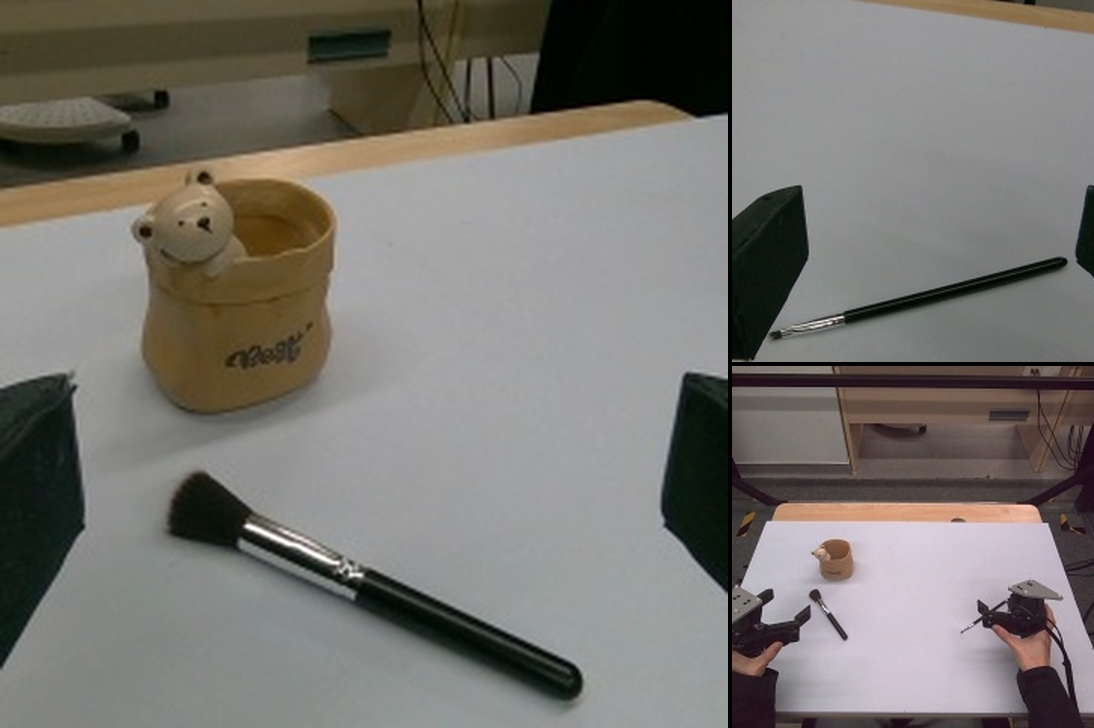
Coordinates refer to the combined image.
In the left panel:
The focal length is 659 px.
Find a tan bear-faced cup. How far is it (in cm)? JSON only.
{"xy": [240, 305], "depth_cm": 25.0}
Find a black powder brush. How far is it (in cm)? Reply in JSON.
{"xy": [374, 583], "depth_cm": 21.8}
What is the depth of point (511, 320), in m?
0.351
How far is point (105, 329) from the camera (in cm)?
32.9
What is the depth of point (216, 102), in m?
2.194
